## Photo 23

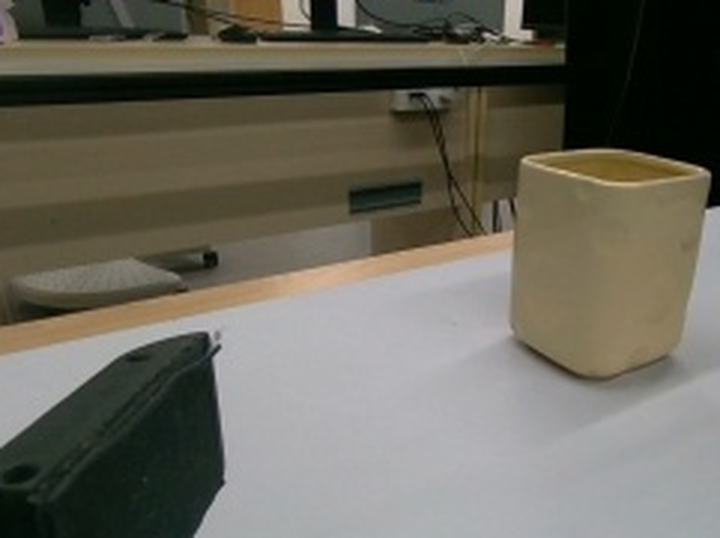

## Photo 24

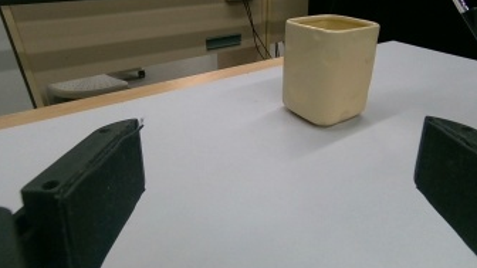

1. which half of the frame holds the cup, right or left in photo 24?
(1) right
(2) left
1
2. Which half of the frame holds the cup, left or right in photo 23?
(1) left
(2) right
2
